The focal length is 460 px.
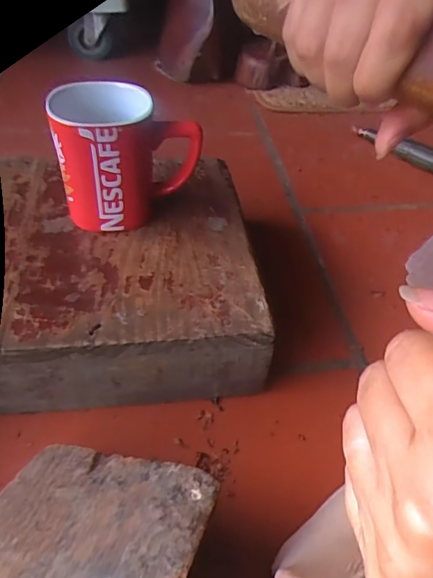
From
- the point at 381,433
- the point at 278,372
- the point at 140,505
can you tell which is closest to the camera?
the point at 381,433

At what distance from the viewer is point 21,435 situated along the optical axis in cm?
32.2

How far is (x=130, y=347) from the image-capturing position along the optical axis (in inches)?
11.66

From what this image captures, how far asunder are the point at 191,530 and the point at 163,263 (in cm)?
19.1

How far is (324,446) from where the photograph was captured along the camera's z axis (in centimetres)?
33.7

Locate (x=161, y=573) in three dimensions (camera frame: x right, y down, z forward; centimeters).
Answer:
(-2.4, 12.5, 20.1)

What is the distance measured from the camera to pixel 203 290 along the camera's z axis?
12.97 inches

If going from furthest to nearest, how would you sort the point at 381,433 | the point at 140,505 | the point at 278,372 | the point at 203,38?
1. the point at 203,38
2. the point at 278,372
3. the point at 140,505
4. the point at 381,433

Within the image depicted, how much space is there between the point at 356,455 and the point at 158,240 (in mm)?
256

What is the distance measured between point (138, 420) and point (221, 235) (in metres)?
0.159

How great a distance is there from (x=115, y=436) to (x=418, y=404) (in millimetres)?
247

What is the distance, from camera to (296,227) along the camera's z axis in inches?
20.65

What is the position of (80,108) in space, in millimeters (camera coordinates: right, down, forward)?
(-104, -138, 351)

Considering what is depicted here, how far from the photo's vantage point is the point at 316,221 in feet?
1.749

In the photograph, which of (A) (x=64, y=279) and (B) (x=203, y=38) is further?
(B) (x=203, y=38)

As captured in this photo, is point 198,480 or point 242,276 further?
point 242,276

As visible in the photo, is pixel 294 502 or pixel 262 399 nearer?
pixel 294 502

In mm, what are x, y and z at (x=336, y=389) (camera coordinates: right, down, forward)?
(97, 81, 369)

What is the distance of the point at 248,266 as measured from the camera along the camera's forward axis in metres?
0.349

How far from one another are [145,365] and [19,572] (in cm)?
13.4

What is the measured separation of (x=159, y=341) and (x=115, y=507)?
0.332 feet

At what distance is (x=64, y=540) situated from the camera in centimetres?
22.6

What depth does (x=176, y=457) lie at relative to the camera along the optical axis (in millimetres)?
320
